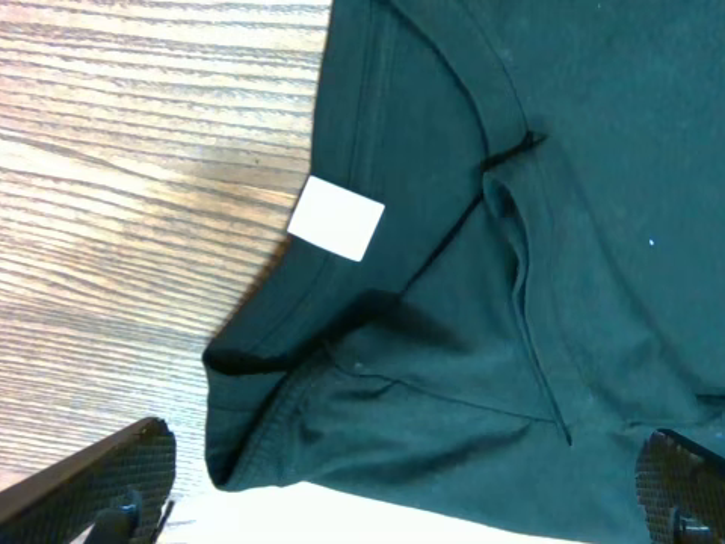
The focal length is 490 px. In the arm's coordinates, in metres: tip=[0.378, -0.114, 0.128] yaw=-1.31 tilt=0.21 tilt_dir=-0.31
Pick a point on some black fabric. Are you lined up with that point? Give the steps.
Black fabric: at (617, 284)
Where the gripper would land: (374, 264)
Offset right in the picture ≈ 0.117 m
Offset up in the picture ≈ -0.012 m
Picture right, in the arm's axes = (cos(yaw), sin(yaw)) = (cos(-1.31), sin(-1.31)) = (0.258, -0.966)
Picture up, in the arm's axes = (-sin(yaw), cos(yaw)) = (0.966, 0.258)
Move = offset right · picture right + offset up · picture up = 0.117 · (0.258, -0.966) + (-0.012) · (0.966, 0.258) = (0.019, -0.116) m
Goal = tip + move = (0.378, -0.114) + (0.019, -0.116) = (0.397, -0.230) m
Distance to move = √(0.019² + (-0.116)²) = 0.118 m
Lined up (within 0.02 m)? 0.118 ≥ 0.02, so no
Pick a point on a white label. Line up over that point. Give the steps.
White label: at (336, 218)
Where the gripper would land: (374, 264)
Offset right in the picture ≈ -0.017 m
Offset up in the picture ≈ 0.022 m
Picture right, in the arm's axes = (cos(yaw), sin(yaw)) = (cos(-1.31), sin(-1.31)) = (0.258, -0.966)
Picture up, in the arm's axes = (-sin(yaw), cos(yaw)) = (0.966, 0.258)
Move = offset right · picture right + offset up · picture up = -0.017 · (0.258, -0.966) + 0.022 · (0.966, 0.258) = (0.017, 0.022) m
Goal = tip + move = (0.378, -0.114) + (0.017, 0.022) = (0.395, -0.092) m
Distance to move = √(0.017² + 0.022²) = 0.028 m
Lined up before the move (within 0.02 m)? 0.028 ≥ 0.02, so no
